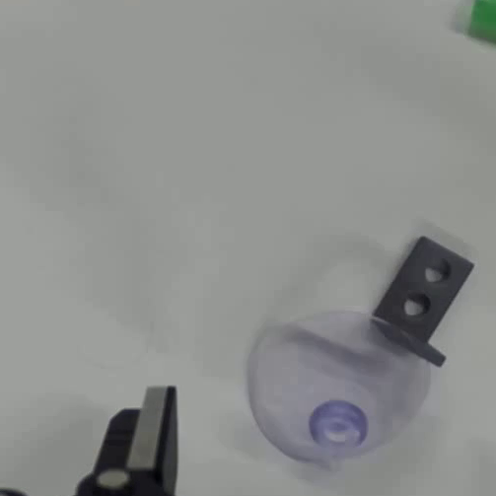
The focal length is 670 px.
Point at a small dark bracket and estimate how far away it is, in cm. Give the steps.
Pixel: (434, 271)
Edges: (403, 346), (455, 252)
Size in the image = sqrt((455 - 403)**2 + (346 - 252)**2) = 107 px
Physical size ~ 2.7 cm
Depth = focal length * physical size / size in the image = 670 * 2.7 / 107 = 16.9 cm
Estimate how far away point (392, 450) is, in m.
0.183
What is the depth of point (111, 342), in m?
0.171
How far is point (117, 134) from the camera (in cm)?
16.1
